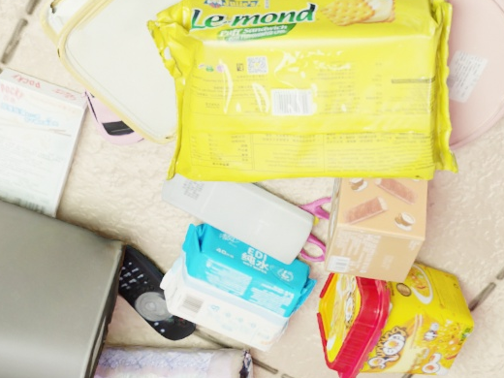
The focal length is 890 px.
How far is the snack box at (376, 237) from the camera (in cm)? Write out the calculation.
Edge pixels: (330, 230), (426, 230)
True span ≈ 8.7 cm
Span in the image = 426 - 330 = 96 px
Depth = focal length * true span / span in the image = 890 * 8.7 / 96 = 80.7 cm
